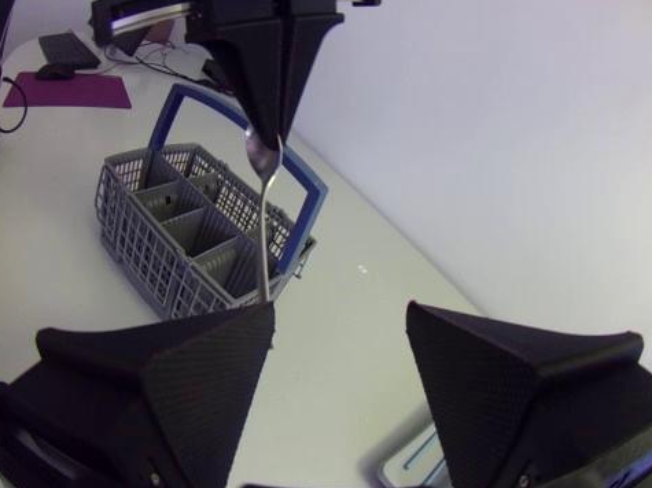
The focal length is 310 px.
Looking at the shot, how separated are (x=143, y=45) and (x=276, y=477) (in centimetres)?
159.0

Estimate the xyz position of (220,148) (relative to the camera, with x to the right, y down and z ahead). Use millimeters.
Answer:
(-247, -218, 671)

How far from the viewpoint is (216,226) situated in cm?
31.4

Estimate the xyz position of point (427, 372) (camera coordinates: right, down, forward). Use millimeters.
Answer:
(33, 44, 95)

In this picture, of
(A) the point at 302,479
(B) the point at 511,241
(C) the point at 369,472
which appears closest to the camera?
(A) the point at 302,479

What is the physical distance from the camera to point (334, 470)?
26.4 centimetres

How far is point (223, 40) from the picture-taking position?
106 millimetres

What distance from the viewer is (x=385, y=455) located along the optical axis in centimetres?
30.3

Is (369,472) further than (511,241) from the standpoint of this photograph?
No

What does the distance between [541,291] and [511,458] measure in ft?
2.451

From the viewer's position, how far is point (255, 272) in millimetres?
307

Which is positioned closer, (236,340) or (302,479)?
(236,340)

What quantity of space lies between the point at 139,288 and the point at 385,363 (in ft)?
1.120

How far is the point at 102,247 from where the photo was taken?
12.61 inches

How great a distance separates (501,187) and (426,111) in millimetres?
282

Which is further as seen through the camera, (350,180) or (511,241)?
(350,180)

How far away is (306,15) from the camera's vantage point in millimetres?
119

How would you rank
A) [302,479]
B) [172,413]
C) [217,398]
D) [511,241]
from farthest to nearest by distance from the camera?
[511,241] > [302,479] > [217,398] > [172,413]

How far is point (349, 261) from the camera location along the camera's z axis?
59.2 centimetres

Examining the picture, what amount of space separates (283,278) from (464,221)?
1.919 ft

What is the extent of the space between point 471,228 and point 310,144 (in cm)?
57.5

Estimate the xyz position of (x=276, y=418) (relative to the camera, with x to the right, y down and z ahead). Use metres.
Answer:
(-0.054, 0.184, 0.289)

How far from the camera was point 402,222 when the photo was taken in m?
0.830
